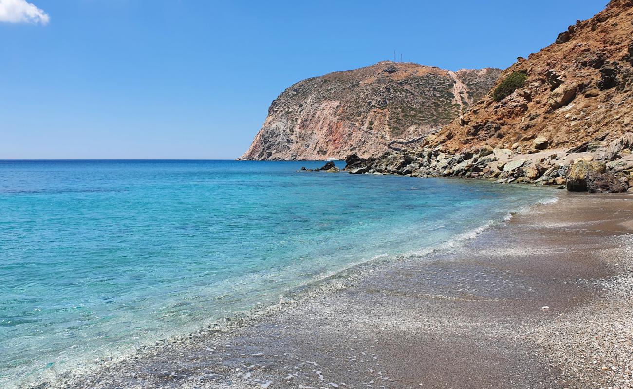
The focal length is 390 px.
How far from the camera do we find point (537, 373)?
391 cm

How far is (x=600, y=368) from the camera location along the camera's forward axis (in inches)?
153

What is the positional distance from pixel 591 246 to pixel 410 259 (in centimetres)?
463

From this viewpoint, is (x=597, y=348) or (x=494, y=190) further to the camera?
(x=494, y=190)

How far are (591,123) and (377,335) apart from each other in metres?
38.7

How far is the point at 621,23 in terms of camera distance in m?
42.1

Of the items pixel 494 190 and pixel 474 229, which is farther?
pixel 494 190

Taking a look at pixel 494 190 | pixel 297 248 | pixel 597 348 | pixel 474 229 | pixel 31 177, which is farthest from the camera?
pixel 31 177

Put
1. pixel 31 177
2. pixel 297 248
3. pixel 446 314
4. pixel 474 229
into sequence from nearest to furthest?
pixel 446 314
pixel 297 248
pixel 474 229
pixel 31 177

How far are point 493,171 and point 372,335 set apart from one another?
36496 millimetres

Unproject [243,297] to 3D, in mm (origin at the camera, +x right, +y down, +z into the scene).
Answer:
(-1301, 1850, 6895)

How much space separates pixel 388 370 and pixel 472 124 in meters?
49.5

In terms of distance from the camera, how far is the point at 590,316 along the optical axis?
5266mm

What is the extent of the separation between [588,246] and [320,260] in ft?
22.2

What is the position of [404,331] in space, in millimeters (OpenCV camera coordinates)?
(1169, 1829, 5129)

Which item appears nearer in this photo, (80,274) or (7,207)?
(80,274)

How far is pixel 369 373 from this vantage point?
4.06m

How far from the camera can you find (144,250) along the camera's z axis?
10945 millimetres

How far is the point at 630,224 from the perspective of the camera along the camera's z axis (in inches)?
483

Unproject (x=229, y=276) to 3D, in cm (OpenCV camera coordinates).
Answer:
(-188, 177, 829)

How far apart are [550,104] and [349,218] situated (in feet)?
115

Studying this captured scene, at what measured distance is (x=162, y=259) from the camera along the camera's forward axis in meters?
9.84

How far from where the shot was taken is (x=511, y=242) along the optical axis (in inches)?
423
